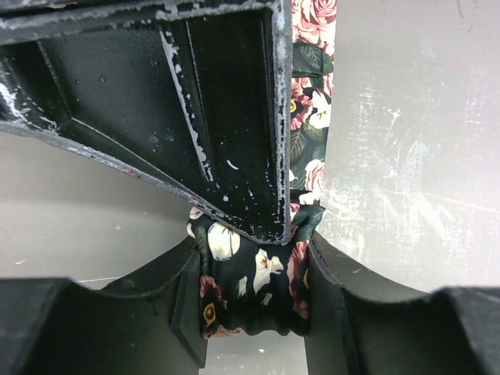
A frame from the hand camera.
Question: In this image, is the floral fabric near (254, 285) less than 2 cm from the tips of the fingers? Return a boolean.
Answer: False

